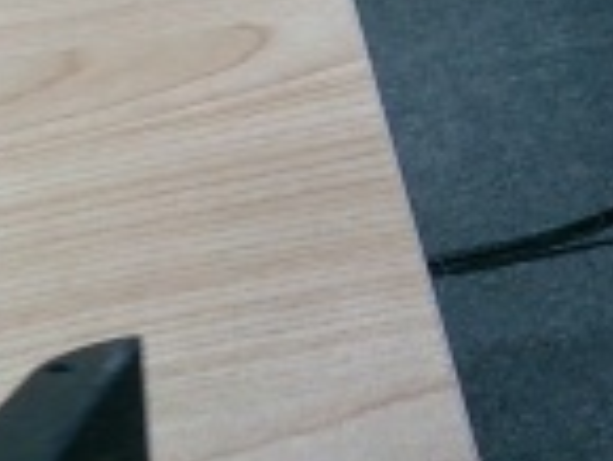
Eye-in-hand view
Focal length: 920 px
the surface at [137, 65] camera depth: 0.212 m.
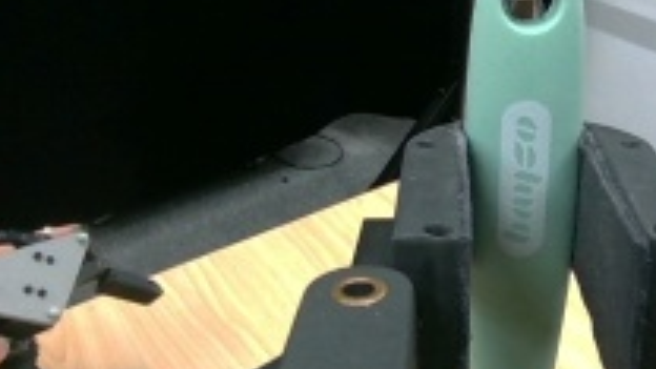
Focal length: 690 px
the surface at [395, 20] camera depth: 1.879 m.
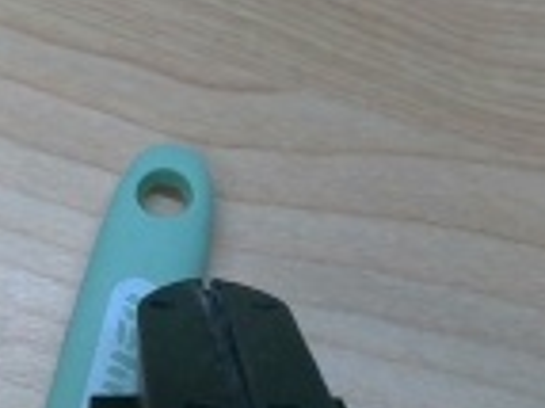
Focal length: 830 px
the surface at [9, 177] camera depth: 0.125 m.
